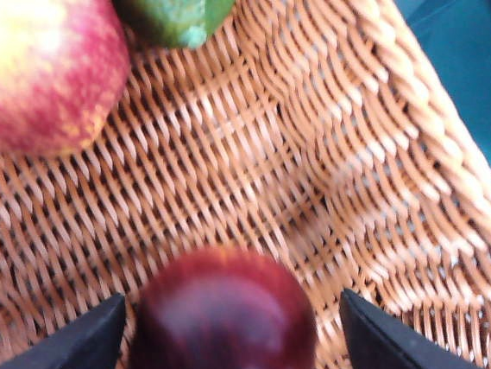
<question>Please tell me how far I should go up or down in the gripper frame to center on the apple @ (x=34, y=73). I need it in inches.</question>
<answer>Up 2.7 inches.</answer>
<question>How far do I need to slide sideways to line up with the plum @ (x=221, y=334) (inches)?</question>
<answer>Left 0.2 inches.</answer>
<question>How far is it, along the gripper's heading, from the fingertips to the apple @ (x=34, y=73) (inches)?</question>
<answer>0.4 inches.</answer>
